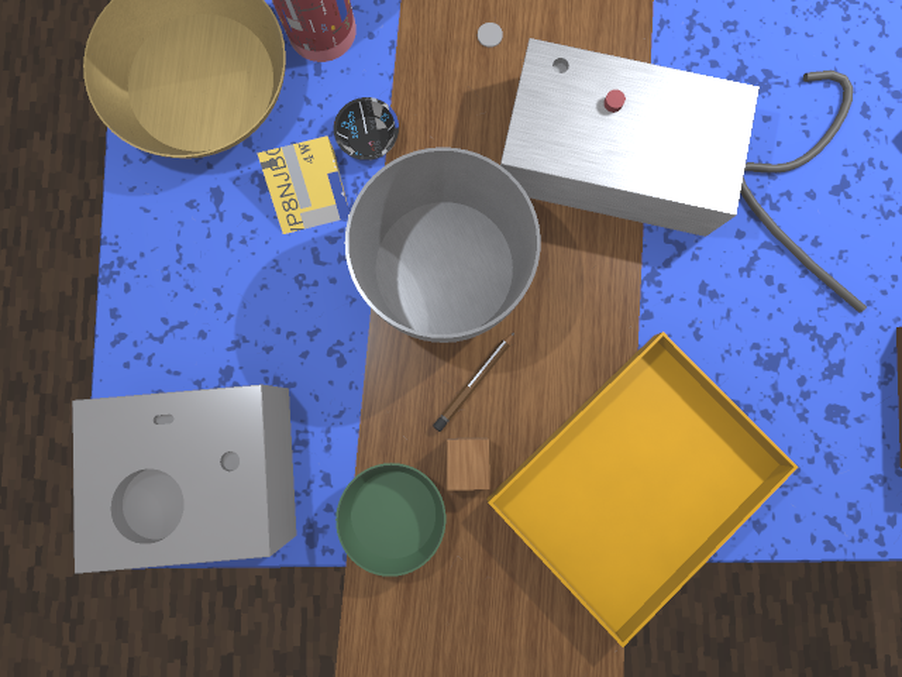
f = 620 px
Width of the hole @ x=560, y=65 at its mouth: 0.012 meters
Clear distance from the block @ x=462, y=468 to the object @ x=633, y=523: 0.006 meters
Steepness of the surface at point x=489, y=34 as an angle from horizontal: 0 deg
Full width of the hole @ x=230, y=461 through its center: 0.013 meters
